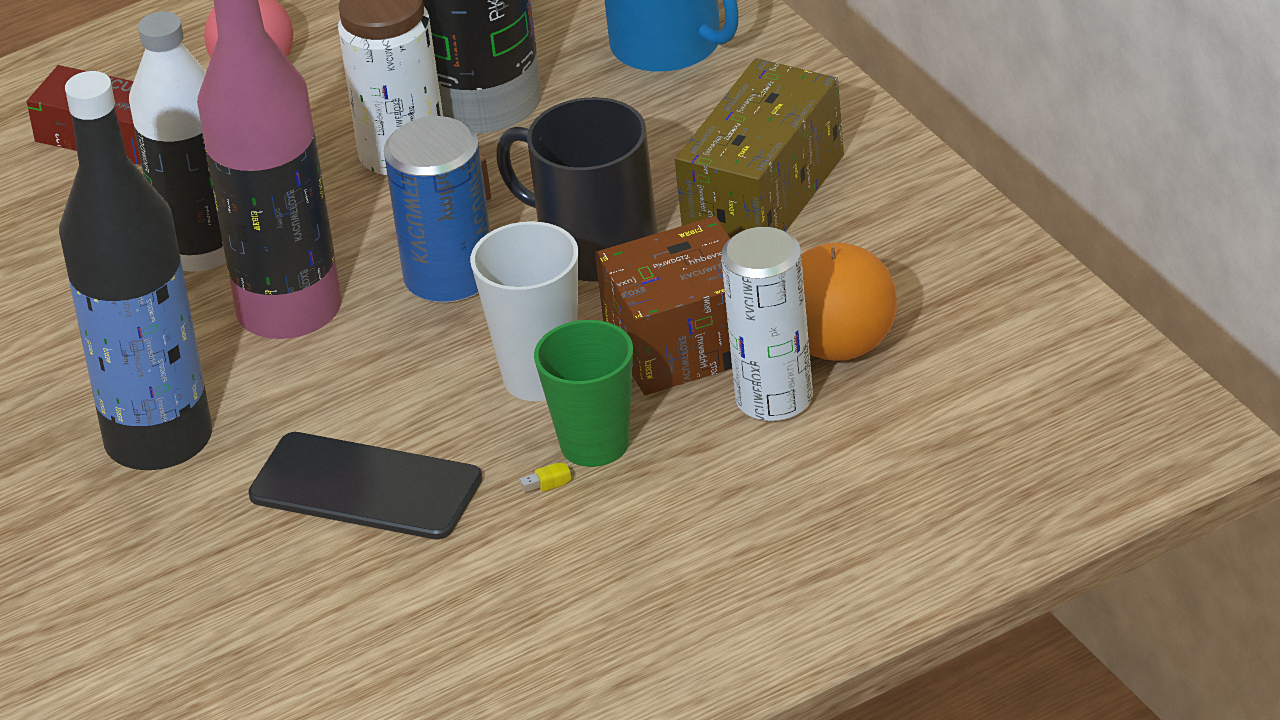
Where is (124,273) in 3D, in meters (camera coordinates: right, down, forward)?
(-0.341, -0.057, 3.230)

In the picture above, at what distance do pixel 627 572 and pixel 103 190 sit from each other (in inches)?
16.78

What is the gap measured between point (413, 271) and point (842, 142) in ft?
1.095

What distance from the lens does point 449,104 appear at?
11.776 ft

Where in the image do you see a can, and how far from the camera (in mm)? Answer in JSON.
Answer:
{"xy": [437, 205], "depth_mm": 3389}

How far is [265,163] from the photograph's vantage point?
10.949ft

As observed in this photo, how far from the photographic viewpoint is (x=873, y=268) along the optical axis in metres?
3.330

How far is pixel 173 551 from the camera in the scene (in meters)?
3.274

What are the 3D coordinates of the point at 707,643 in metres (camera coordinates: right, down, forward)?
(0.044, 0.183, 3.159)

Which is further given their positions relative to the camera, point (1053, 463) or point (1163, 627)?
point (1163, 627)

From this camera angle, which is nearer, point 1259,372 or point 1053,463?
point 1053,463

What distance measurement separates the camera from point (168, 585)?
324.8 centimetres

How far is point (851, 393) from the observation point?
3.337 m

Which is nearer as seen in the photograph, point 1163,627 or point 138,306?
point 138,306

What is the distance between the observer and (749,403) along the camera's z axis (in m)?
3.313

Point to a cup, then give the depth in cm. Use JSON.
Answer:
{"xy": [588, 389], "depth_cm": 324.6}

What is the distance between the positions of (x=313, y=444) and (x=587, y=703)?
1.062 feet

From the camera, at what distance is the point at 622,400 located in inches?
128.80

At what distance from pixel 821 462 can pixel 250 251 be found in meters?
0.431
